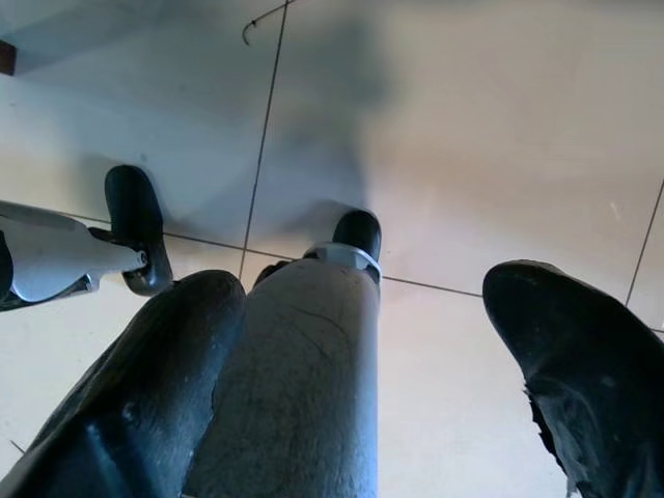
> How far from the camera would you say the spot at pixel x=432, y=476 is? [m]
0.677 metres
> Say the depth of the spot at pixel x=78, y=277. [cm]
44.3 centimetres
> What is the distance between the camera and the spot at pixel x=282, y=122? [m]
0.598 metres
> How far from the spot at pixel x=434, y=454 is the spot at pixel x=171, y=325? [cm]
70.7 centimetres
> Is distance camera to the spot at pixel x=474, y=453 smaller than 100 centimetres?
yes
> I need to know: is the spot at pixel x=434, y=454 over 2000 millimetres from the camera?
no
